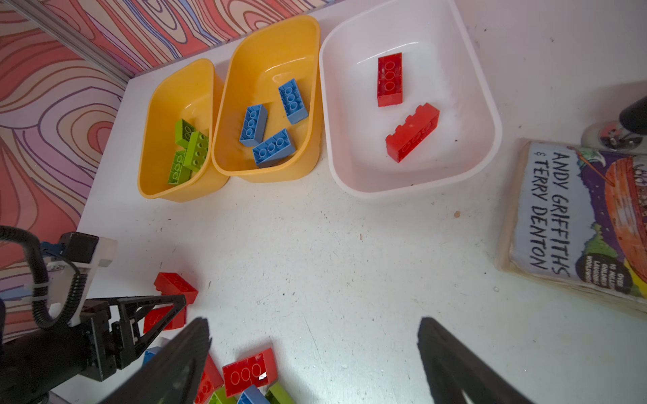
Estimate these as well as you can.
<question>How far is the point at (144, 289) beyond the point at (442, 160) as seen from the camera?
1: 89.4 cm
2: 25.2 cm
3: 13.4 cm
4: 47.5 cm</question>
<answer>3</answer>
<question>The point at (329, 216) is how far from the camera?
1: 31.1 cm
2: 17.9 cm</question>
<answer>1</answer>
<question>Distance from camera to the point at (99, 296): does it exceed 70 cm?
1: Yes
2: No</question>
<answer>2</answer>
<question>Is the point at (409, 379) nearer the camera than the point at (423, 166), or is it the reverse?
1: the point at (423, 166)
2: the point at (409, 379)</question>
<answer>2</answer>
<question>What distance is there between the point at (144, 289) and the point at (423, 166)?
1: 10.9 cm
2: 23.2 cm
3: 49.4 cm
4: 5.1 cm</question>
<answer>3</answer>
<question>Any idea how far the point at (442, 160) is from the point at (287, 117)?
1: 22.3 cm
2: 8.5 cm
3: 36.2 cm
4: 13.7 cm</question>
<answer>1</answer>
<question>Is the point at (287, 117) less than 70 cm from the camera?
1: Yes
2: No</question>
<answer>1</answer>
